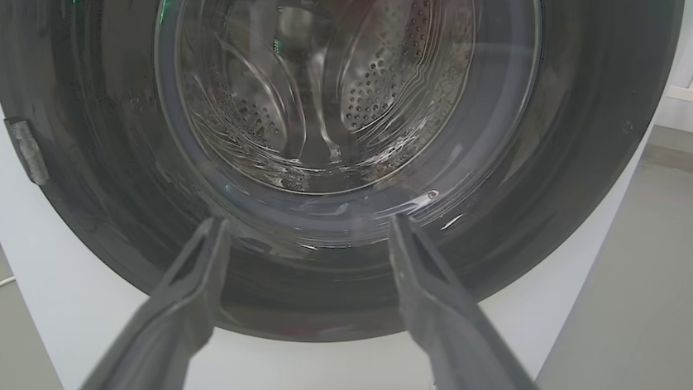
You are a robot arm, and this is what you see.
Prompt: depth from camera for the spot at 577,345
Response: 74.2 centimetres

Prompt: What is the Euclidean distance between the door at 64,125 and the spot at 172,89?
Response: 8.2 centimetres

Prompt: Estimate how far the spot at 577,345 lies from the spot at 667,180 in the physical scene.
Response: 93.6 centimetres

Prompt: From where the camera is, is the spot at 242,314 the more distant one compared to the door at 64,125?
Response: yes

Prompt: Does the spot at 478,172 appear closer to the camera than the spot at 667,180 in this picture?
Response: yes

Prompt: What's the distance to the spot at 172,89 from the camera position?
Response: 31.6 centimetres

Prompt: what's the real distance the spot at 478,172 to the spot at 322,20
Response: 20.2 centimetres

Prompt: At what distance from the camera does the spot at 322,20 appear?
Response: 34.9 centimetres

